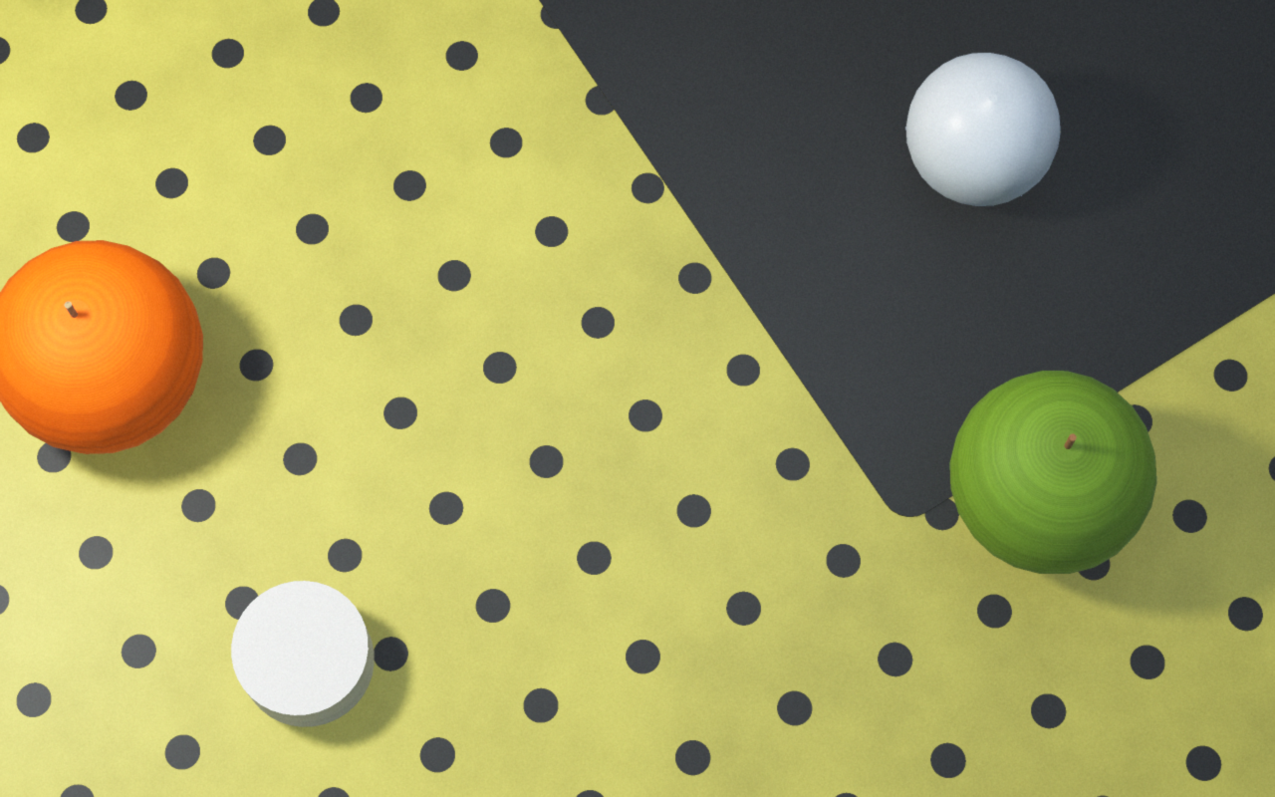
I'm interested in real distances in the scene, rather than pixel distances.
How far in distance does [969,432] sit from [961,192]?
3.88 inches

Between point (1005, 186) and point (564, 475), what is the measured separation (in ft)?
0.633

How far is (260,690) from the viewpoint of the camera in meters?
0.893

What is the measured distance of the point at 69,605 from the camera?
0.926 m

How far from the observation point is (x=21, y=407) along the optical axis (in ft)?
2.935

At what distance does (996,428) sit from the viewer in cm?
88.4

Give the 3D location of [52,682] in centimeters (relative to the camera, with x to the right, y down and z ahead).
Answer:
(-21.0, 10.2, 91.8)

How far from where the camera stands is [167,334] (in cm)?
89.6

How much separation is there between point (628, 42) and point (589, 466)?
172 millimetres

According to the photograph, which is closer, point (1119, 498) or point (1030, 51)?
point (1119, 498)

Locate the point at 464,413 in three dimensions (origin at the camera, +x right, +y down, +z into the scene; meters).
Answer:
(-0.064, 0.006, 0.948)

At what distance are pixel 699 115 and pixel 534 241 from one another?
0.081m

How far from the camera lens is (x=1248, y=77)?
989 mm

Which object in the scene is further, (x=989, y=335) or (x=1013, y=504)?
(x=989, y=335)

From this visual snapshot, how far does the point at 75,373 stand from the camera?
34.76 inches

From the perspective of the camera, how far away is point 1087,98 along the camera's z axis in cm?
98.6
